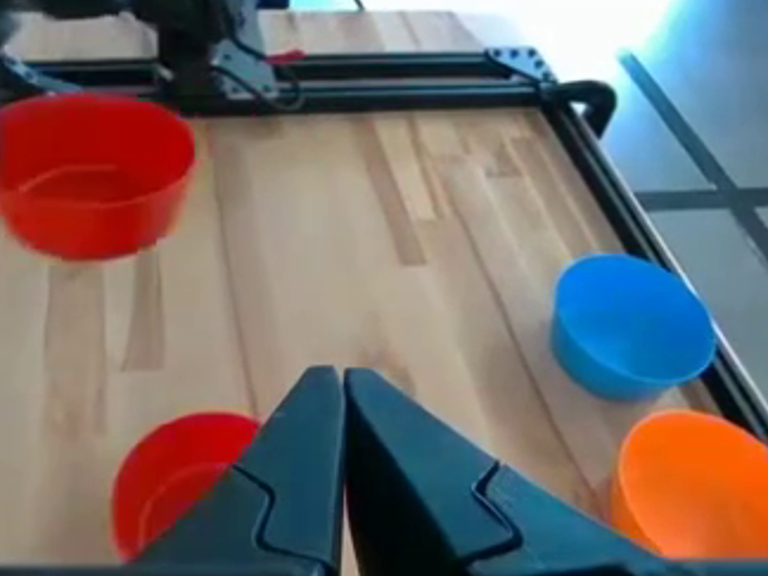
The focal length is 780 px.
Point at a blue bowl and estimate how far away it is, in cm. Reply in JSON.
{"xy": [634, 333], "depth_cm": 60.7}
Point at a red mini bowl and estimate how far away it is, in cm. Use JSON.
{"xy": [96, 150], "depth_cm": 45.5}
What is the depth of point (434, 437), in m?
0.085
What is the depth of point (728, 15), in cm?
283.5
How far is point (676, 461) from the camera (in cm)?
52.4
